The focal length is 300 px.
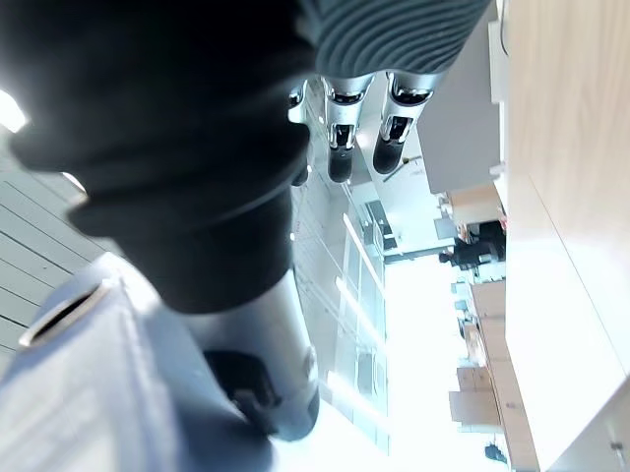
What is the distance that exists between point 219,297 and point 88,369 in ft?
0.24

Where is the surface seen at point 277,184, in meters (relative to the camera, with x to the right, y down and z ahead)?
(-0.006, -0.013, 0.063)

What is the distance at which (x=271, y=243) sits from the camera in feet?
0.23

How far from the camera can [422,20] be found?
77 mm

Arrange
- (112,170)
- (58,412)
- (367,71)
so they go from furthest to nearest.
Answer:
1. (58,412)
2. (367,71)
3. (112,170)

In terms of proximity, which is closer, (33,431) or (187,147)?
(187,147)

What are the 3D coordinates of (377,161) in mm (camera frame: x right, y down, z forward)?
(44, -52, 181)

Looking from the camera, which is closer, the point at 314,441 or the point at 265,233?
the point at 265,233

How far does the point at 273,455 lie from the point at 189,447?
0.03 metres

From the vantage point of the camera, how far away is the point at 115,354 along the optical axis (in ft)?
0.36

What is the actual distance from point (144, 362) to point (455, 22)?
5.67 inches

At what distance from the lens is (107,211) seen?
0.184ft

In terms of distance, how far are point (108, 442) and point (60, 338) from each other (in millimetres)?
45

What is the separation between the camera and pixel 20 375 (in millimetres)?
106

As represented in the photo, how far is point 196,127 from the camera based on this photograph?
5.3 cm

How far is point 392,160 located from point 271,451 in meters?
0.15

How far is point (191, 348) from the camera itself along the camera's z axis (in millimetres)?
112

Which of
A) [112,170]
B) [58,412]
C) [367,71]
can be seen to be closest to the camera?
[112,170]

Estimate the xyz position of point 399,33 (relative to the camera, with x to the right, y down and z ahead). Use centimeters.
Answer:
(2.5, -5.8, 8.1)

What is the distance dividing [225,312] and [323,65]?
7.2 centimetres

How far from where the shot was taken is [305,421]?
0.09 m

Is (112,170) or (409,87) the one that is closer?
(112,170)

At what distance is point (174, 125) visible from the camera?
0.168 feet
